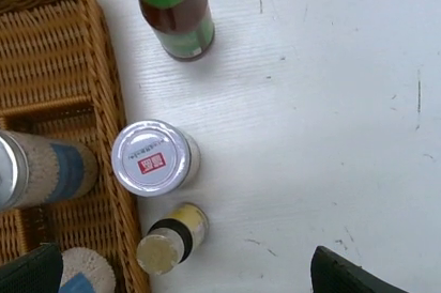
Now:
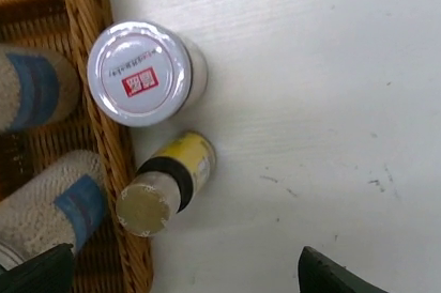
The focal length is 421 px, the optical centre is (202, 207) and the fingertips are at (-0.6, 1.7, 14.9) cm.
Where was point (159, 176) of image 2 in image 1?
[168, 230]
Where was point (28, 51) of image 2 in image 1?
[62, 142]
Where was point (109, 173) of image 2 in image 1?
[123, 236]
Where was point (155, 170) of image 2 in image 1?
[164, 227]
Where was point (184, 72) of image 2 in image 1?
[185, 155]
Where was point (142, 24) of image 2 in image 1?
[154, 121]
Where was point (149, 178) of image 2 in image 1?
[160, 231]
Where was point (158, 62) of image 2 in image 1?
[166, 148]
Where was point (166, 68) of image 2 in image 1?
[171, 153]
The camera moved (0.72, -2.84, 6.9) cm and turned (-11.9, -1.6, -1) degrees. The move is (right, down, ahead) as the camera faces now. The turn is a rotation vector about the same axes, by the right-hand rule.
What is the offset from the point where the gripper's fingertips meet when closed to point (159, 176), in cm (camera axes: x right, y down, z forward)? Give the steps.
In image 1: (168, 230)
Lens distortion: small
Corrected for the turn = (168, 230) rotated by (11.9, 1.6, 1) degrees = (180, 142)
Parallax in y = 142 - 176 = -34 px
Pixels from centre = 142 - 207 = -65 px
Depth = (focal length · move down - pixels from centre · move ahead) / parallax = (421 · (-2.84) - (-65) · 6.9) / (-34) = (-1195.64 - (-448.5)) / (-34) = -747.14 / (-34) = 22.0 cm
Right of the camera = (x - centre x) · depth / focal length = (159 - 202) · 22.0 / 421 = -2.2 cm
Down from the camera = (y - centre y) · depth / focal length = (176 - 207) · 22.0 / 421 = -1.6 cm
Offset = (right, down, depth) - fingertips = (-2.2, -1.6, 22.0) - (-0.6, 1.7, 14.9) = (-1.6, -3.3, 7.1) cm
Between the fingers? no
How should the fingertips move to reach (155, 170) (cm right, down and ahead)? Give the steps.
In image 1: (164, 227)
Lens distortion: small
Corrected for the turn = (164, 227) rotated by (11.9, 1.6, 1) degrees = (176, 138)
Parallax in y = 138 - 170 = -32 px
Pixels from centre = 138 - 207 = -69 px
Depth = (focal length · move down - pixels from centre · move ahead) / parallax = (421 · (-2.84) - (-69) · 6.9) / (-32) = (-1195.64 - (-476.1)) / (-32) = -719.54 / (-32) = 22.5 cm
Right of the camera = (x - centre x) · depth / focal length = (155 - 202) · 22.5 / 421 = -2.5 cm
Down from the camera = (y - centre y) · depth / focal length = (170 - 207) · 22.5 / 421 = -2.0 cm
Offset = (right, down, depth) - fingertips = (-2.5, -2.0, 22.5) - (-0.6, 1.7, 14.9) = (-1.9, -3.7, 7.6) cm
Between the fingers? no
